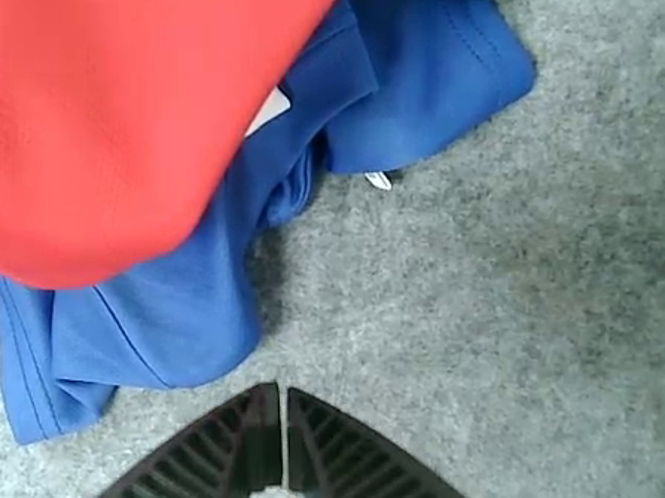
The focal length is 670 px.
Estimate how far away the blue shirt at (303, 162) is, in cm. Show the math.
Real size ≈ 21.8 cm
Edges: (3, 403), (494, 9)
Apparent size = √((494 - 3)² + (403 - 9)²) = 630 px
Distance from the camera = focal length × real size / apparent size = 670 × 21.8 / 630 = 23.2 cm
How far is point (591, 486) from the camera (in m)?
0.217
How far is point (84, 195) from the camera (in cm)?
12.5
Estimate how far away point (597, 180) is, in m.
0.220
